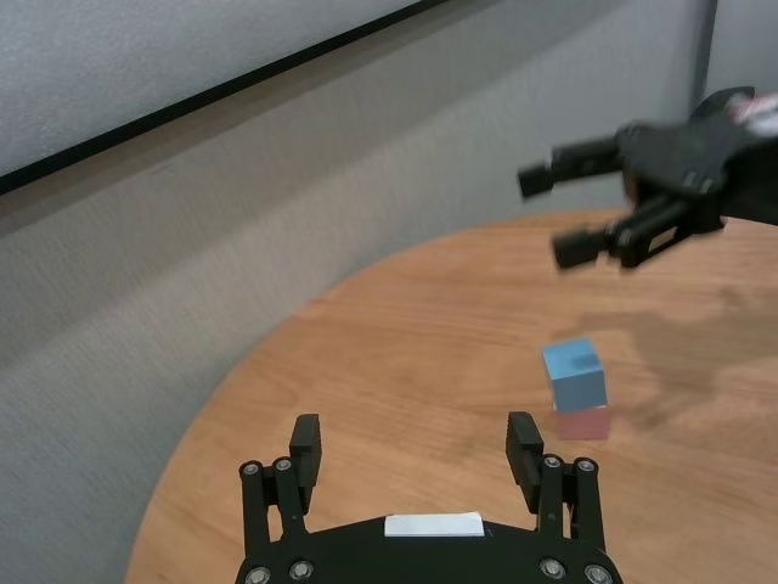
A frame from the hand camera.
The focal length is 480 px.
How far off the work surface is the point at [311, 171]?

Approx. 13.3 cm

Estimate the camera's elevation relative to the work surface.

Approx. 27.3 cm

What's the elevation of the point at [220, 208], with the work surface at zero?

Approx. 14.8 cm

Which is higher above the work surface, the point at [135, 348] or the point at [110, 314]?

The point at [110, 314]

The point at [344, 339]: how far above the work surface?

Approx. 0.0 cm

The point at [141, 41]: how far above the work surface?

Approx. 30.1 cm

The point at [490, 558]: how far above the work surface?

Approx. 17.1 cm

